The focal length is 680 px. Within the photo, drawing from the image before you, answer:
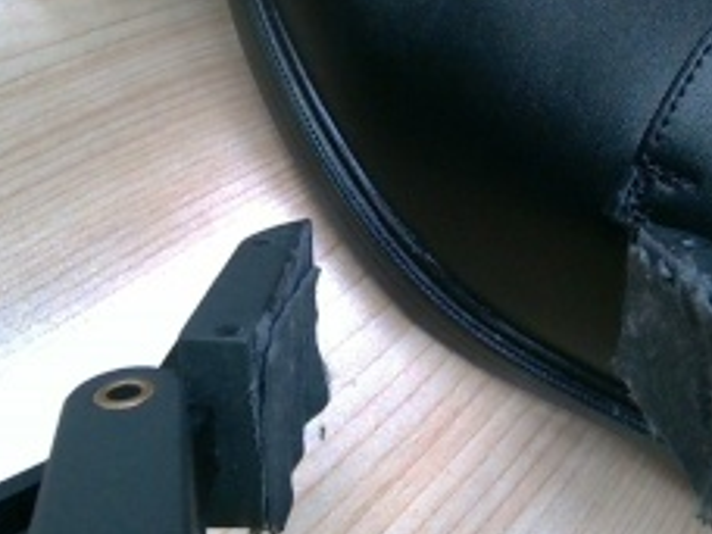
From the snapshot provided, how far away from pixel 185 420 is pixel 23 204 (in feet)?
0.334

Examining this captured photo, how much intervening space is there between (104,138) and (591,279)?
0.113 m

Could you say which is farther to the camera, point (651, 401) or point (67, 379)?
point (67, 379)

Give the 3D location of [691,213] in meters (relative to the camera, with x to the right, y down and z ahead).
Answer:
(0.049, -0.008, 0.095)

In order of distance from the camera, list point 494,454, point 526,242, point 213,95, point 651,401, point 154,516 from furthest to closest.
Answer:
point 213,95
point 494,454
point 526,242
point 651,401
point 154,516

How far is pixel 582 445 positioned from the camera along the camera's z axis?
15.5cm

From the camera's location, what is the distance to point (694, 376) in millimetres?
83

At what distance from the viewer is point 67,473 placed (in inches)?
2.43

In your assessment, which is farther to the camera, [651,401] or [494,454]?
[494,454]

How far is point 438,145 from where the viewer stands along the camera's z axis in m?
0.138

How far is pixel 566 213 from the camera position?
11.4 centimetres

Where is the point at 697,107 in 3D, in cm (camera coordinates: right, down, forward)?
(5.5, -2.6, 10.5)

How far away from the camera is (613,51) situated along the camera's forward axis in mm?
120

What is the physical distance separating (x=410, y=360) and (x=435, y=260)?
0.024 metres

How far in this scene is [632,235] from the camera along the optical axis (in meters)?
0.102

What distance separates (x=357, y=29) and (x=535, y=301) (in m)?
0.069

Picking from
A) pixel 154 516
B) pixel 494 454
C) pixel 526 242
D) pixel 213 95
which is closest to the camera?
pixel 154 516

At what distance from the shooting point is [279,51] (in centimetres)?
15.8

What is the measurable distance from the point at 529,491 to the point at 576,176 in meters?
0.073

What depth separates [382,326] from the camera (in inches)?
6.16

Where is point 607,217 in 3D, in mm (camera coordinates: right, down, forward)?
(40, -8, 104)

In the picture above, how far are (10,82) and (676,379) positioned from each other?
0.154 m

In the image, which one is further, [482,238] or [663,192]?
[482,238]
